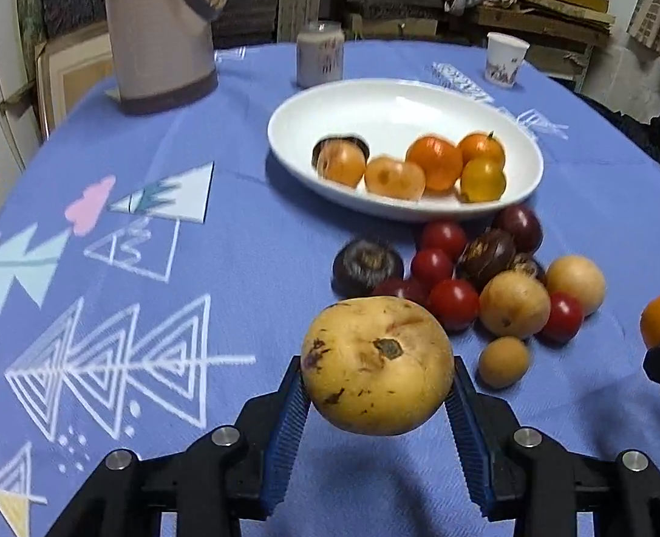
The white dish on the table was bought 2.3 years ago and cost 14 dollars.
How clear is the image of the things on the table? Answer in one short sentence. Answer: The image is fairly clear, with the things on the table mostly in focus.
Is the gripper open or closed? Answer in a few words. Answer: Partly open, holding something
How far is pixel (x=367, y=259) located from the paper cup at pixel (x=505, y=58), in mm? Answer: Roughly 498 millimeters
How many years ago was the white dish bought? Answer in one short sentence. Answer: The white dish was bought 2.3 years ago.
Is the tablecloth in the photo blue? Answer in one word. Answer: Yes
